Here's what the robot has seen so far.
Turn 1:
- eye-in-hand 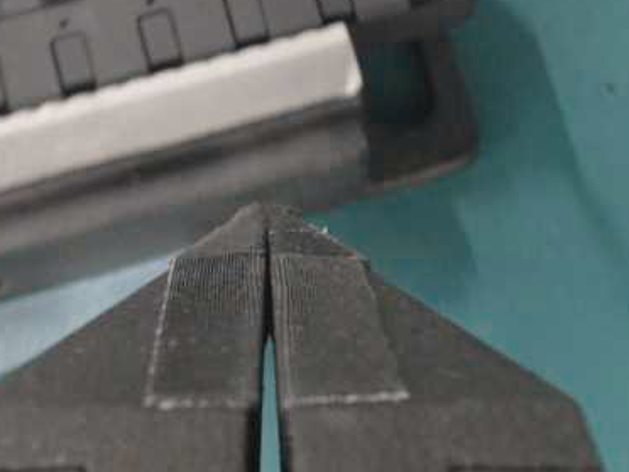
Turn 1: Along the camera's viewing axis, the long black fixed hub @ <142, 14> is 25.3 cm out.
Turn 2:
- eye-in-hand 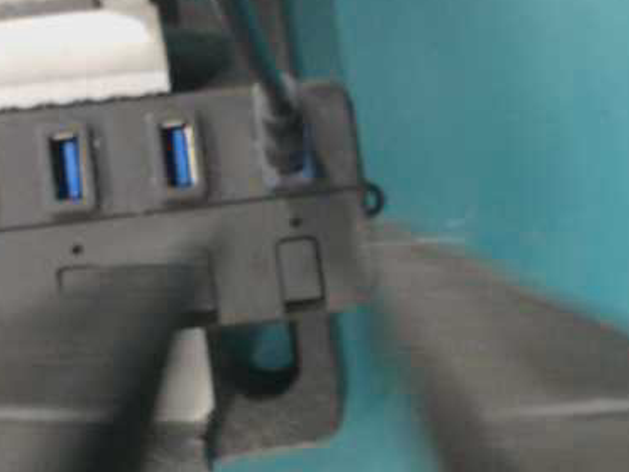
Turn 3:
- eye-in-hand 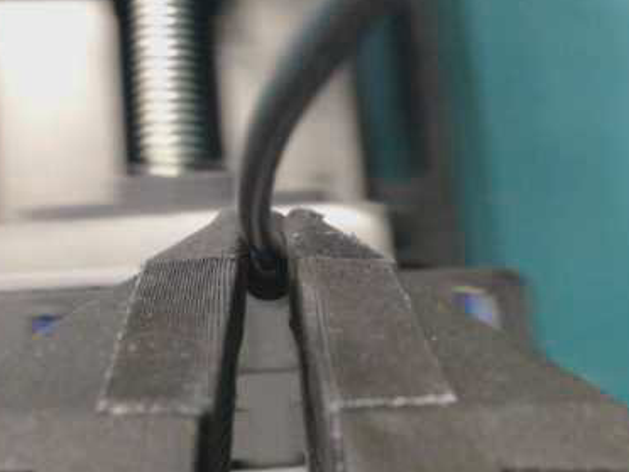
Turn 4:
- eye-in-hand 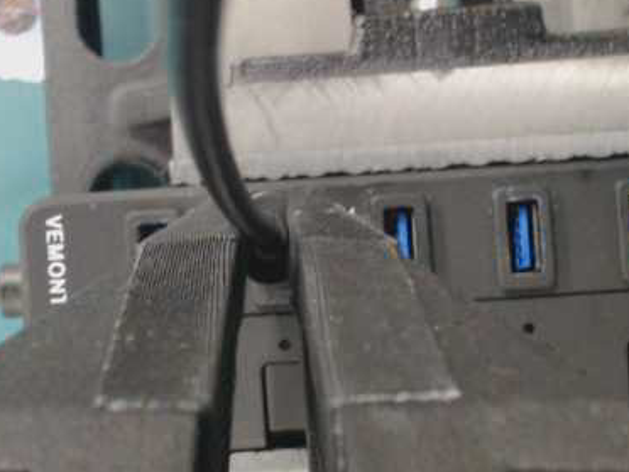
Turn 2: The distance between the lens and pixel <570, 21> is 27.9 cm.
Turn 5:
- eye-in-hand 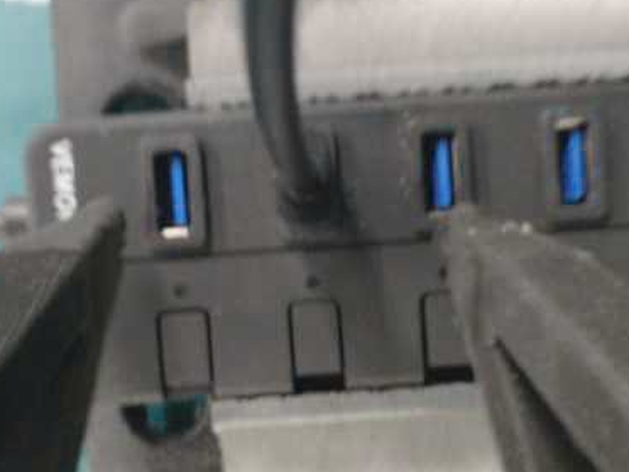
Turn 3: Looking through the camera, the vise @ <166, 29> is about 29.1 cm away.
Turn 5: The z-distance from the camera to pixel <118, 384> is 17.1 cm.
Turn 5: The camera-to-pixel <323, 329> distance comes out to 17.2 cm.
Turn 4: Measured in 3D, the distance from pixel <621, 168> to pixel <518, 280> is 2.6 cm.
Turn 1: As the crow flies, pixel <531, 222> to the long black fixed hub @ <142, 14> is 11.7 cm.
